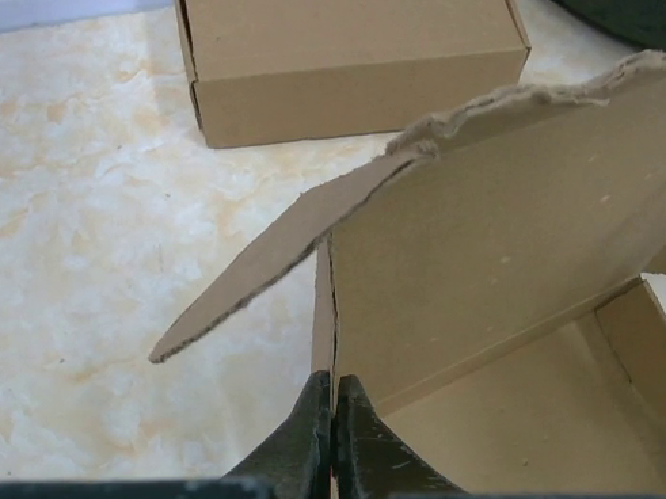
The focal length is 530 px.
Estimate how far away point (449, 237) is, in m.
0.185
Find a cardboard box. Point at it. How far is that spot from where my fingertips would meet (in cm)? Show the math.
Where the fingertips would meet: at (342, 389), depth ≈ 14.9 cm
Cardboard box: at (285, 68), depth ≈ 37.7 cm
Ahead = object depth - fingertip depth = 37.7 - 14.9 = 22.8 cm
Right of the fingertips ≈ -3.9 cm
Down from the fingertips ≈ -20.0 cm
Distance = sqrt(ahead^2 + right^2 + down^2) = sqrt(22.8^2 + (-3.9)^2 + (-20.0)^2) = 30.6 cm
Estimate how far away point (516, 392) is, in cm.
37.2
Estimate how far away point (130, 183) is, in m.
0.405
